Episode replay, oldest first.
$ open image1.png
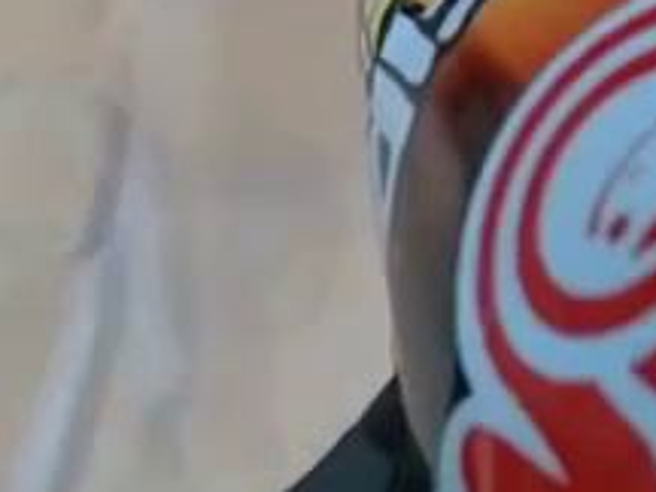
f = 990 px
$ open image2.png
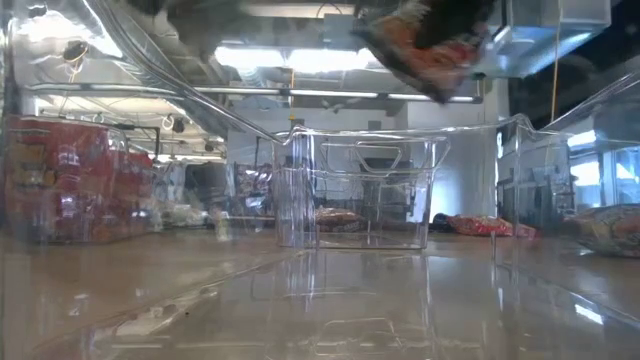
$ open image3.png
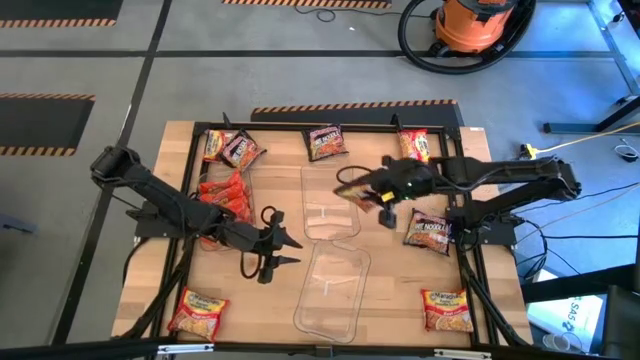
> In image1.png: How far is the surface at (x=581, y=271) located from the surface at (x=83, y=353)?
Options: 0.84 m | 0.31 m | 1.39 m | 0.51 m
0.31 m
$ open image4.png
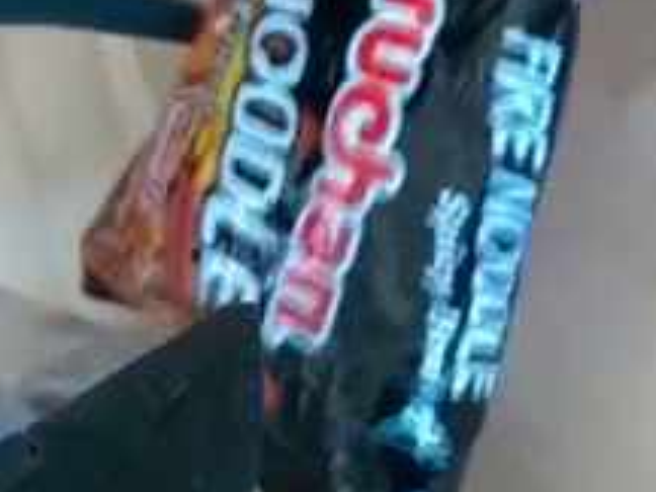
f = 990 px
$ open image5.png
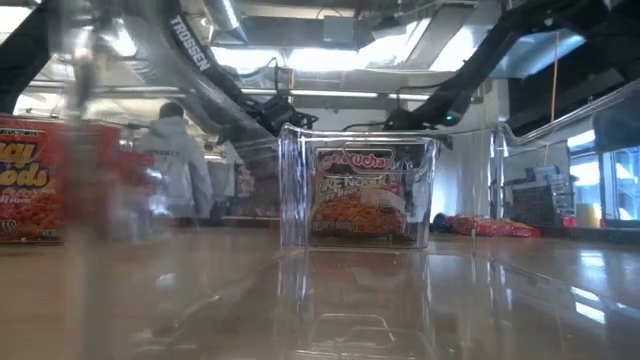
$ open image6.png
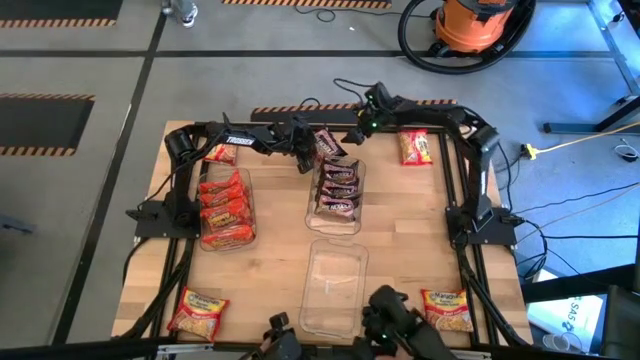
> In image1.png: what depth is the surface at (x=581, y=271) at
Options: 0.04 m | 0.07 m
0.07 m
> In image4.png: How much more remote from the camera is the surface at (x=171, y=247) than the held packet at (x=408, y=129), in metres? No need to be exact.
0.03 m.
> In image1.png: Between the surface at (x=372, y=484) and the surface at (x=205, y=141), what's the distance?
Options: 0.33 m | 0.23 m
0.33 m
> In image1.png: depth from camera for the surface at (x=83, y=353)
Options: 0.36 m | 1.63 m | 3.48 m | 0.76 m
0.36 m
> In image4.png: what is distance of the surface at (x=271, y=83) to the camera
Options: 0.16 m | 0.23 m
0.16 m
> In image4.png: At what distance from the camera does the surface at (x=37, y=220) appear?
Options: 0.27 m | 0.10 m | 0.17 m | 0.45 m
0.27 m
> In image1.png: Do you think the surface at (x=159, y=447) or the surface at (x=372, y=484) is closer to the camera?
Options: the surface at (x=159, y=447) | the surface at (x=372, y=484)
the surface at (x=372, y=484)
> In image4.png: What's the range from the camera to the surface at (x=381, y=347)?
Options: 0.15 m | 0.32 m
0.15 m
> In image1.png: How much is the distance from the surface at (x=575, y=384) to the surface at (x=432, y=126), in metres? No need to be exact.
0.03 m.
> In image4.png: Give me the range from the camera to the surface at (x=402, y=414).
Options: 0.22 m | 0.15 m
0.15 m
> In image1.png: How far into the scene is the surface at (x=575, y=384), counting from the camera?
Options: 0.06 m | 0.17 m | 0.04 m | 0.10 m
0.06 m
